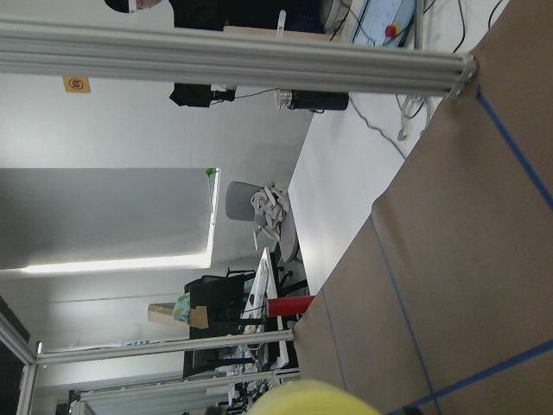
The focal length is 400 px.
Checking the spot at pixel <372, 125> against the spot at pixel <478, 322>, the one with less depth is the spot at pixel <478, 322>.
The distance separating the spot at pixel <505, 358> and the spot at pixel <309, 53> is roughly 0.51 m.
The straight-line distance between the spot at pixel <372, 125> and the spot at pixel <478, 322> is 0.67 m.
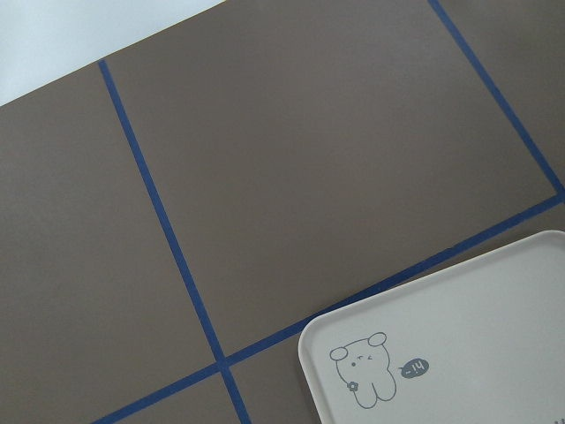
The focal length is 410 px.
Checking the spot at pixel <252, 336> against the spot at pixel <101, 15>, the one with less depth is the spot at pixel <252, 336>.
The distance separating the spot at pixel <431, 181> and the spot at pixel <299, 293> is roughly 0.19 m.
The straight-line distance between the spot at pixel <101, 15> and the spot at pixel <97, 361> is 0.53 m.
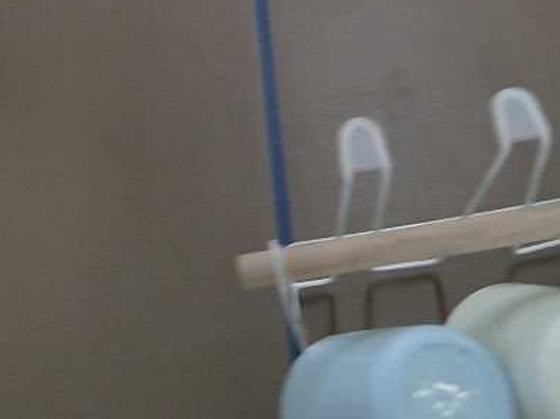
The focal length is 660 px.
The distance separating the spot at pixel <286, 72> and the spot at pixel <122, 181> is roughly 0.15 m.
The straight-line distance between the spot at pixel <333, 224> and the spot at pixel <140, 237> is 0.13 m.
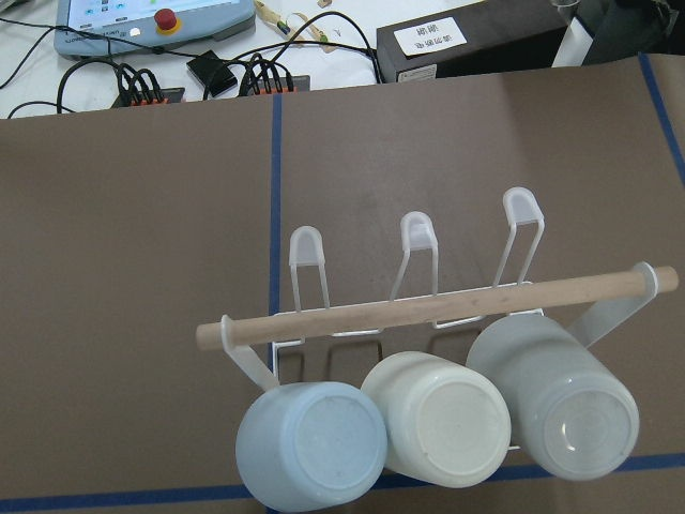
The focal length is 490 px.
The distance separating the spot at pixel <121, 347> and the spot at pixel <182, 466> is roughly 0.12 m.
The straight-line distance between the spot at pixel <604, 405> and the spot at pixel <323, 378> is 0.23 m.
